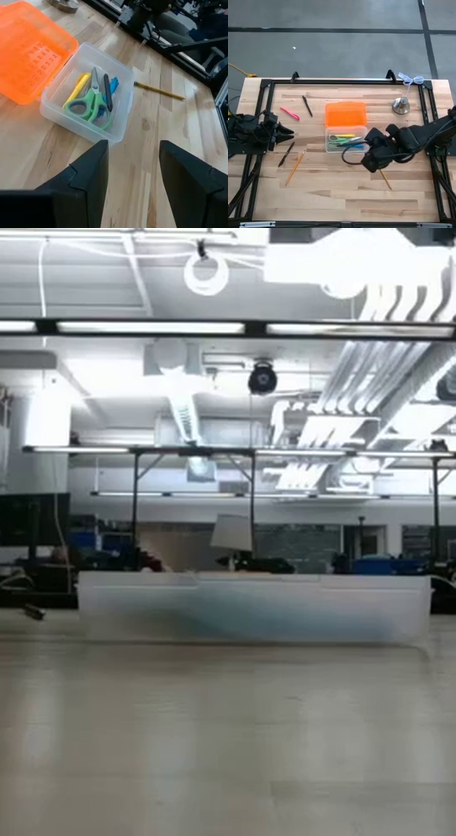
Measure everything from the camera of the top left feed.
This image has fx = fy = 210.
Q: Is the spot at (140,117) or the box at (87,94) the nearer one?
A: Looks like the box at (87,94).
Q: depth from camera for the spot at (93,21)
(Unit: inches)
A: Roughly 24.4 inches from the viewpoint.
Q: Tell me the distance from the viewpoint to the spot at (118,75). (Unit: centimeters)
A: Depth: 45.9 centimeters.
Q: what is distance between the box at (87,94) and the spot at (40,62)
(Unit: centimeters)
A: Close to 10.5 centimeters.
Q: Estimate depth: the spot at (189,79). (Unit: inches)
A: Somewhere near 28.3 inches.
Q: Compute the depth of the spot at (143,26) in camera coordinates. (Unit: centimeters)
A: Roughly 70.3 centimeters from the viewpoint.
